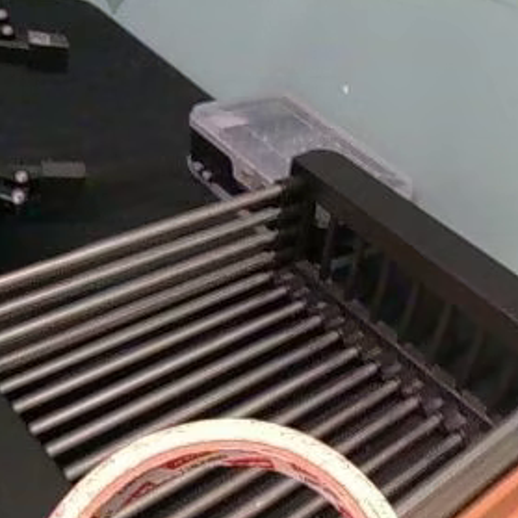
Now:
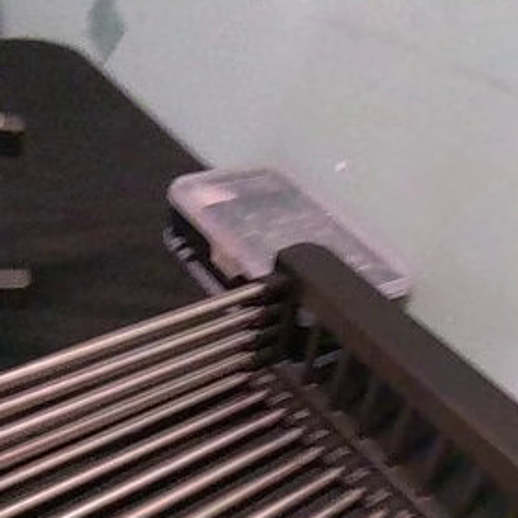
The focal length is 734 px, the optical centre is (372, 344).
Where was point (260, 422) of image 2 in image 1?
[286, 312]
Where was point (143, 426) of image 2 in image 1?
[183, 315]
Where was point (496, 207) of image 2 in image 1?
[490, 111]
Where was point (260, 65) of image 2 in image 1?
out of view
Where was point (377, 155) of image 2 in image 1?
[380, 73]
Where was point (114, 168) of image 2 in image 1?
[133, 105]
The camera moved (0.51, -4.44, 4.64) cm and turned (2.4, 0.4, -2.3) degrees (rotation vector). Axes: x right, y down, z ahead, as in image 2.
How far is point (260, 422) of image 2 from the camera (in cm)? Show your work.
Match in image 1: (286, 312)
Lens distortion: small
Without the rotation = (286, 312) rotated by (-2.4, -0.4, 2.3) degrees = (282, 339)
Shift in y = 339 - 422 = -83 px
Pixels from centre = 339 - 344 = -5 px
Depth = (focal length * move down - pixels from centre * move ahead) / shift = (734 * (-4.44) - (-5) * 4.64) / (-83) = (-3258.96 - (-23.2)) / (-83) = -3235.76 / (-83) = 39.0 cm
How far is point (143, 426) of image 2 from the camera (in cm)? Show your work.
Match in image 1: (183, 315)
Lens distortion: small
Without the rotation = (183, 315) rotated by (-2.4, -0.4, 2.3) degrees = (178, 338)
Shift in y = 338 - 426 = -88 px
Pixels from centre = 338 - 344 = -6 px
Depth = (focal length * move down - pixels from centre * move ahead) / shift = (734 * (-4.44) - (-6) * 4.64) / (-88) = (-3258.96 - (-27.84)) / (-88) = -3231.12 / (-88) = 36.7 cm
